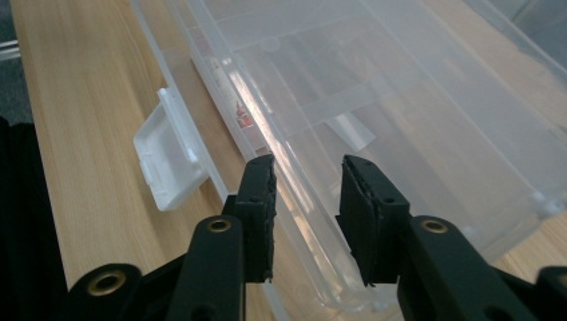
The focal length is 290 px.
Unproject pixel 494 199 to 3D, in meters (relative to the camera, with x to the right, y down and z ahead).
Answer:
(0.208, 0.039, 0.284)

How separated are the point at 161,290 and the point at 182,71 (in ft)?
1.01

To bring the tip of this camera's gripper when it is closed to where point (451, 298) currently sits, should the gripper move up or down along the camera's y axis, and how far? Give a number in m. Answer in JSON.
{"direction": "down", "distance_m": 0.018}

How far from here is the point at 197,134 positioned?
7.03 inches

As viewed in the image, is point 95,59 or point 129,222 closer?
point 129,222

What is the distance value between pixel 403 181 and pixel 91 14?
0.41 m

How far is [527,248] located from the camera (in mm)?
274

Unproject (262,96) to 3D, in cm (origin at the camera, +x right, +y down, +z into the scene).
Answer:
(-2.0, -6.4, 29.3)

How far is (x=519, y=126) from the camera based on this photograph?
1.088 feet

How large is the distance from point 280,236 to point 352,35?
0.25 meters

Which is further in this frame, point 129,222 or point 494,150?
point 494,150

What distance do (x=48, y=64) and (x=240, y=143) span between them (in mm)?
233

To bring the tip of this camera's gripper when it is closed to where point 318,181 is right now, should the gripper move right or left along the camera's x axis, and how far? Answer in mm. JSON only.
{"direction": "right", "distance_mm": 25}

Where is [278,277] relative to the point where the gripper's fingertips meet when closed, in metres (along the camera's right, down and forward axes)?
(-0.012, 0.090, 0.127)

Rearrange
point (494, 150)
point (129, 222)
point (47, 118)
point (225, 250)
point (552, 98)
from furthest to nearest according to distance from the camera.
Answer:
point (552, 98), point (494, 150), point (47, 118), point (129, 222), point (225, 250)

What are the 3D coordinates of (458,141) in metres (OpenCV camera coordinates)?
(0.187, -0.020, 0.309)

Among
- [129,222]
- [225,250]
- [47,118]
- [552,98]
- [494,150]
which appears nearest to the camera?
[225,250]

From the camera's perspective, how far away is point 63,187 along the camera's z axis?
25.3 cm

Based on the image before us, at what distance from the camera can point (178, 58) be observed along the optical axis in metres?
0.34

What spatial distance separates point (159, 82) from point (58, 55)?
0.391 ft

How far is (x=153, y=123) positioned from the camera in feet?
0.71

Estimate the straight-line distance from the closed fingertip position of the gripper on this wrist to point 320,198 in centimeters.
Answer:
15.8

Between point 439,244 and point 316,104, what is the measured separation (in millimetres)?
249

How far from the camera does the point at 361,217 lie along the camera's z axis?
0.09 m

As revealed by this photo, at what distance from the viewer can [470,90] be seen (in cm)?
34.5

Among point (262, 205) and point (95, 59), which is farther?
point (95, 59)

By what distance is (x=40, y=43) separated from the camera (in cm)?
32.8
